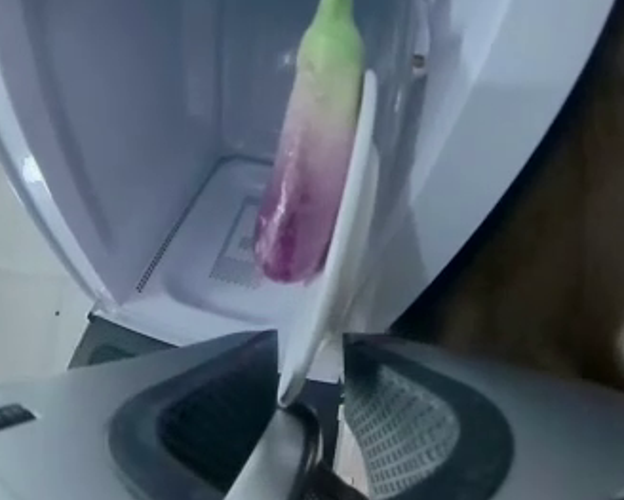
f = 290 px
What's the camera depth reading for pixel (524,50)?
Options: 5.9 cm | 3.7 cm
5.9 cm
Tell me how far into the scene pixel (390,267) sits, measured from the camera.
Options: 29.0 cm | 14.9 cm
14.9 cm
Estimate the camera's range to pixel (255,101).
Options: 32.3 cm | 49.9 cm
32.3 cm
Tell me how far into the scene pixel (415,246) sits, measured from the camera.
Options: 13.3 cm | 8.2 cm | 5.0 cm
13.3 cm
